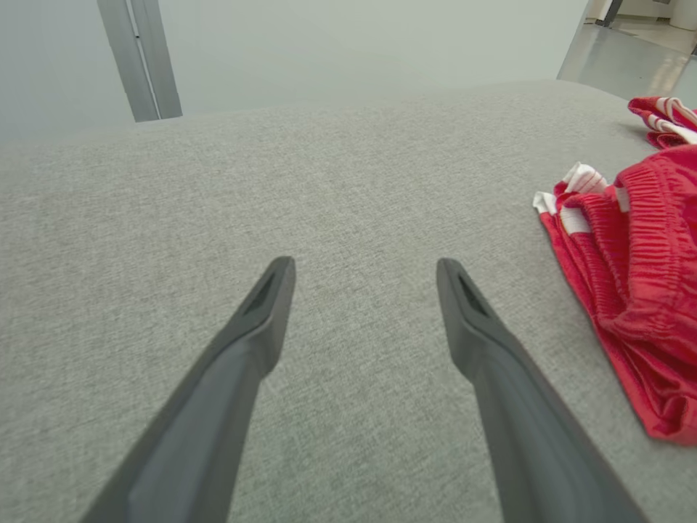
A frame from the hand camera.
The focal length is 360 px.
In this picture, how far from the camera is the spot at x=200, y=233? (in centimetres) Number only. 18.9
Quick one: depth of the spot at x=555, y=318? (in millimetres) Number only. 171
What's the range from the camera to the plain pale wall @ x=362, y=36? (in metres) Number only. 0.613
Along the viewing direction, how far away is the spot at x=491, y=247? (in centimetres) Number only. 20.0
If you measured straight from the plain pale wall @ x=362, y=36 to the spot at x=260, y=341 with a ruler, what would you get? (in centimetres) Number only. 68.1
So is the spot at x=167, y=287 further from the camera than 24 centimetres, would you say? no
